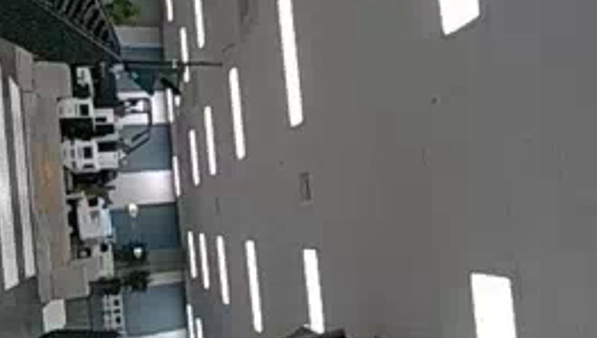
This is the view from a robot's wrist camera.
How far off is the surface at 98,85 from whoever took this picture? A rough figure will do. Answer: It's roughly 973 centimeters from the lens.
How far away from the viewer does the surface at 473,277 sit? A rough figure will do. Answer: It's 238 centimeters away.
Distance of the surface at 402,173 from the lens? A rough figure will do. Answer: Around 295 centimeters.
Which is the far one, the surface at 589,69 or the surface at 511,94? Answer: Looks like the surface at 511,94.
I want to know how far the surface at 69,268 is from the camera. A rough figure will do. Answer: It's 633 centimeters away.
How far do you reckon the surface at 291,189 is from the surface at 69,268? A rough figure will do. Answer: Close to 337 centimeters.
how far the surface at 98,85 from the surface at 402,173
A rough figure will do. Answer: It's about 833 centimeters.
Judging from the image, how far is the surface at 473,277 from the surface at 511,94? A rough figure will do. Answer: Best guess: 90 centimeters.
